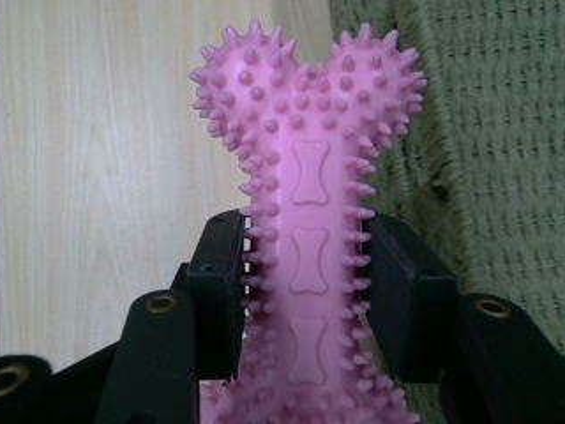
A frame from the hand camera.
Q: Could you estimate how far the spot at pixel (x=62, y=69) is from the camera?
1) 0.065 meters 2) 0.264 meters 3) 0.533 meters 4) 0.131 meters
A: 2
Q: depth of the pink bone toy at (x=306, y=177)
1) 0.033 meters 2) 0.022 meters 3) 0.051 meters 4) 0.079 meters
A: 4
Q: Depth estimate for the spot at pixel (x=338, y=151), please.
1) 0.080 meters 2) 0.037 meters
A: 1
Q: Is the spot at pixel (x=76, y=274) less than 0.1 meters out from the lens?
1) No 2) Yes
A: 1
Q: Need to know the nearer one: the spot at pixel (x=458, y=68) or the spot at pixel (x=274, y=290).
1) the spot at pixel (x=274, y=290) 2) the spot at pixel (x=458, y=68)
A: 1
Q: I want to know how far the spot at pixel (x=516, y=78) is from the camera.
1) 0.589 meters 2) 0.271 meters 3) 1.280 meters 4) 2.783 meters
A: 2
